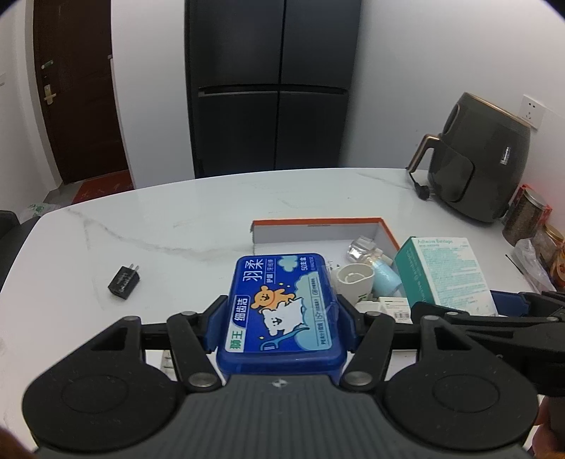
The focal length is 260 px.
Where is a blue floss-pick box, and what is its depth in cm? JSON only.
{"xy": [281, 324], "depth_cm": 11.8}
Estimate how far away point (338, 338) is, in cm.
11.0
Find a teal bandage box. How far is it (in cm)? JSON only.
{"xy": [440, 271], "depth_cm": 16.5}
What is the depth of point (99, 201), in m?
0.522
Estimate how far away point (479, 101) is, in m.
0.417
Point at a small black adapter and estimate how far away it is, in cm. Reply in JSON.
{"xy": [126, 279], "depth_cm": 34.6}
